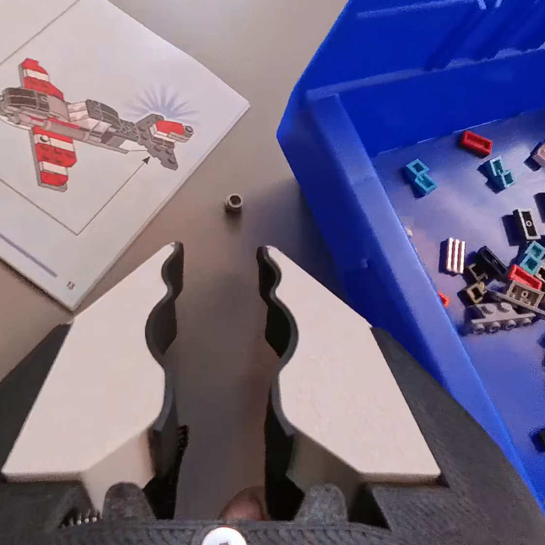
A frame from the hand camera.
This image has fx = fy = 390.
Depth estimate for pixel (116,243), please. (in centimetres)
15.4
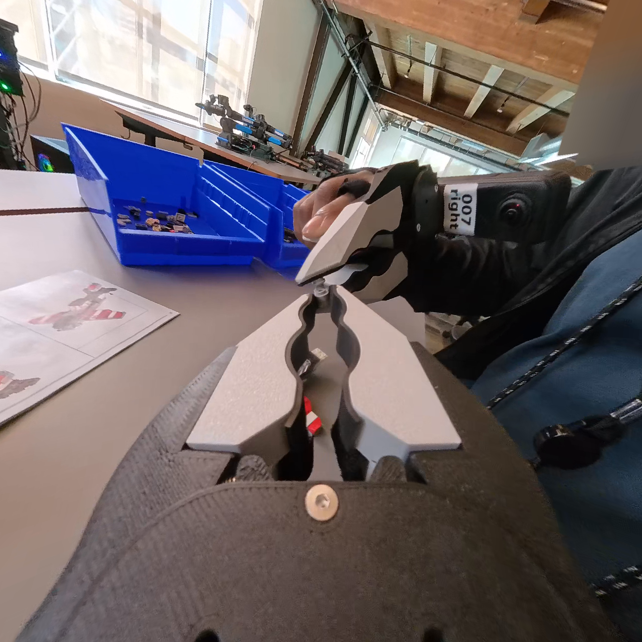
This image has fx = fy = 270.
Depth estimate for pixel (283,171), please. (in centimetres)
207.9
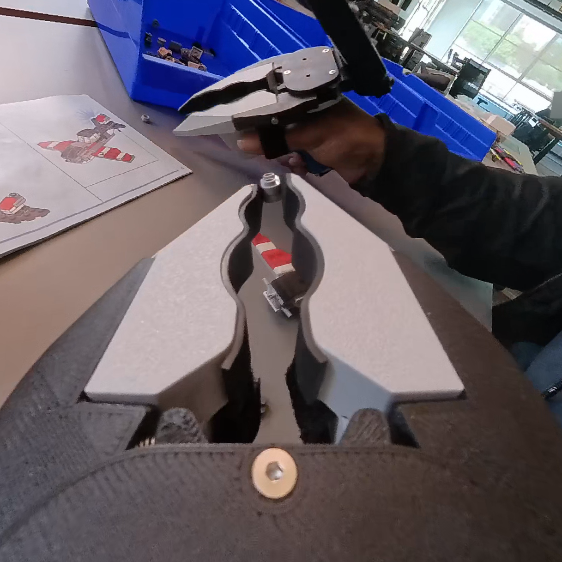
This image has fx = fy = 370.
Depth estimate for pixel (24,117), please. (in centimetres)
26.0
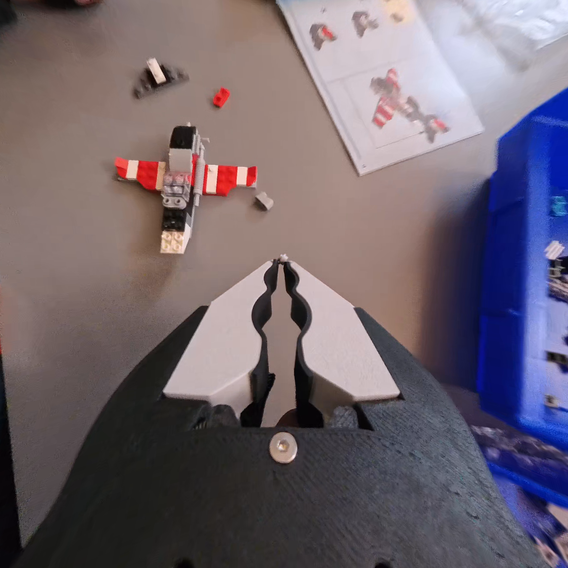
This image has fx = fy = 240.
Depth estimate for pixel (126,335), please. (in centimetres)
18.0
